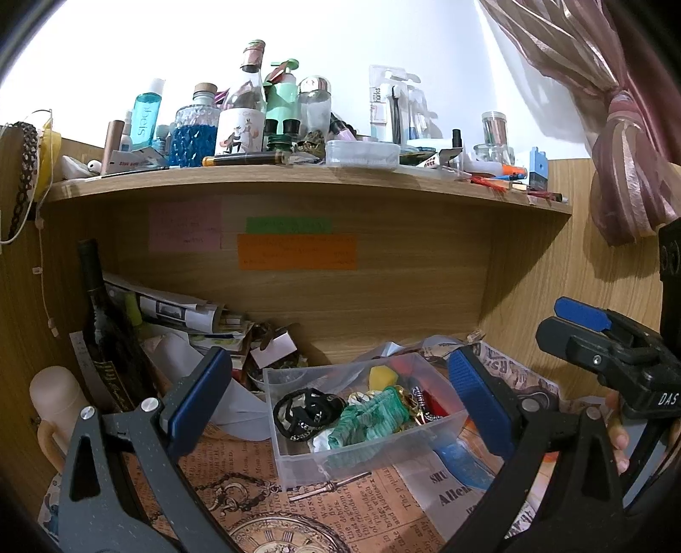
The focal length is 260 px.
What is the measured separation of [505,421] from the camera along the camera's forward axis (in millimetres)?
60

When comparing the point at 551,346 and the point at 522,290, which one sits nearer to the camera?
the point at 551,346

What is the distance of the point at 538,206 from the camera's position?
0.891 ft

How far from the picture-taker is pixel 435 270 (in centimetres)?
50.4

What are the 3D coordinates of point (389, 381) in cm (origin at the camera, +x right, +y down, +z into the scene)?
(7.3, 15.8, 36.3)

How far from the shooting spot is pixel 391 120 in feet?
1.21

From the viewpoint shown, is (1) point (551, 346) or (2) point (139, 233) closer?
(1) point (551, 346)

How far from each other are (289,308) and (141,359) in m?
0.27

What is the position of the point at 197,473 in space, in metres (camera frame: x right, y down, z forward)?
(-0.174, 0.243, 0.214)

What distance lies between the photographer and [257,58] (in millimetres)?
206

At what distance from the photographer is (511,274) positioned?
1.486ft

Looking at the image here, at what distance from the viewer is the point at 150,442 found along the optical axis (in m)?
0.05

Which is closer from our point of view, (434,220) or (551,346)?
(551,346)

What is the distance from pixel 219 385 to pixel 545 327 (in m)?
0.16

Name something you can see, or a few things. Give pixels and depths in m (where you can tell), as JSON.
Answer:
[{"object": "pale container", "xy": [55, 400]}, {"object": "green scrunchie", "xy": [370, 419], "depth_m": 0.261}, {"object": "clear plastic box", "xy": [298, 457]}, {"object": "curtain", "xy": [624, 163]}, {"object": "dark wine bottle", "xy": [102, 323]}, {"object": "cluttered shelf", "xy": [298, 177], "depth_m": 0.210}]

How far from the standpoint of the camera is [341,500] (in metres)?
0.21

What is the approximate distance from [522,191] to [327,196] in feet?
1.00

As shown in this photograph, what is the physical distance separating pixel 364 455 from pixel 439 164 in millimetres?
318
